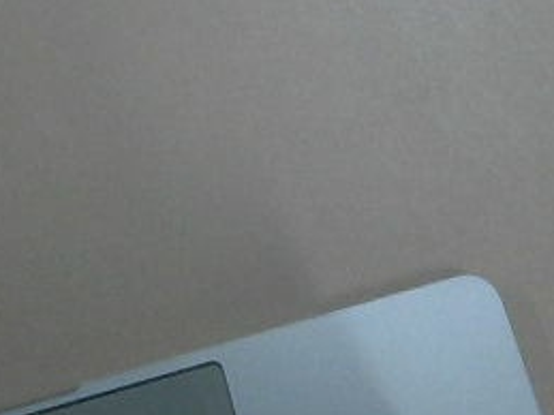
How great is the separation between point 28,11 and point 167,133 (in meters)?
0.064

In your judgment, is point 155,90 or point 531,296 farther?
point 155,90

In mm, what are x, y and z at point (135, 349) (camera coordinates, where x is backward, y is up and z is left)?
(-300, -43, 43)

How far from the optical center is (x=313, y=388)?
0.285 m

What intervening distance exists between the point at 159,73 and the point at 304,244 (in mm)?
74

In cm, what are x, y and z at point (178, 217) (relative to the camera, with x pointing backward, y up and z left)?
(-31.0, -0.3, 3.1)

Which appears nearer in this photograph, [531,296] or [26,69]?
[531,296]

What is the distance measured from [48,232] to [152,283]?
0.037m

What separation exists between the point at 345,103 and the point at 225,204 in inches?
1.98

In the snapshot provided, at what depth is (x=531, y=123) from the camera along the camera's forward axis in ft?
1.024

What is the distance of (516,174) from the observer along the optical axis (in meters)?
0.308

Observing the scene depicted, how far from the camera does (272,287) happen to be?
30.3cm

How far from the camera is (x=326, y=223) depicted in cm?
30.7

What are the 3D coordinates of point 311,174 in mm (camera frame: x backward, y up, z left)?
(-312, 10, -11)

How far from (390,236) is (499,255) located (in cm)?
3.4

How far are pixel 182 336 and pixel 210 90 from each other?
80 mm

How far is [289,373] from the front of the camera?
286mm

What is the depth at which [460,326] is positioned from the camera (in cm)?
28.8

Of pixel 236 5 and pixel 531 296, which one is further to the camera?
pixel 236 5

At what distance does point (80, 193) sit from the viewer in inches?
12.37

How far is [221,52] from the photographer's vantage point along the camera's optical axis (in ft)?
1.064
